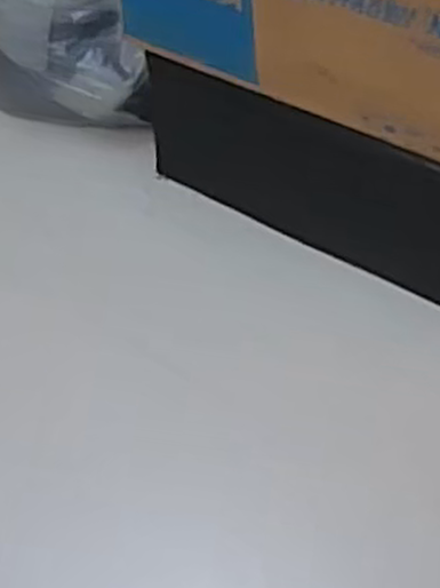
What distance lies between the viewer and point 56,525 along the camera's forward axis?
5.780 feet

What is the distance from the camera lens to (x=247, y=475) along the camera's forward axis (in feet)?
6.054

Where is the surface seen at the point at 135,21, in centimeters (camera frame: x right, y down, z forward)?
(-15.7, -50.6, 159.1)

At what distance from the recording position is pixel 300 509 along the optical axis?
1828mm

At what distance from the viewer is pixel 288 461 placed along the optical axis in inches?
72.91

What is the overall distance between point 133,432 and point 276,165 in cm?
63.4

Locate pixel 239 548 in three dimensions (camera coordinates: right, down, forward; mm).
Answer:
(40, 498, 1805)

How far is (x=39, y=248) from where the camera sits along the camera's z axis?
183.6 cm

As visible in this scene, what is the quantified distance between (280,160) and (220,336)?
0.400m

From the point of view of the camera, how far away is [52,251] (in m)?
1.846

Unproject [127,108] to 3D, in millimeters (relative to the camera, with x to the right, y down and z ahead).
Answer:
(-199, -402, 1871)

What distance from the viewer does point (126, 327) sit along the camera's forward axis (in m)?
1.885

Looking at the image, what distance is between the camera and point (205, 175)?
191.7 cm

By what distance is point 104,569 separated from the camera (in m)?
1.755

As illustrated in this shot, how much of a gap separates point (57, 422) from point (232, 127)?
706 millimetres
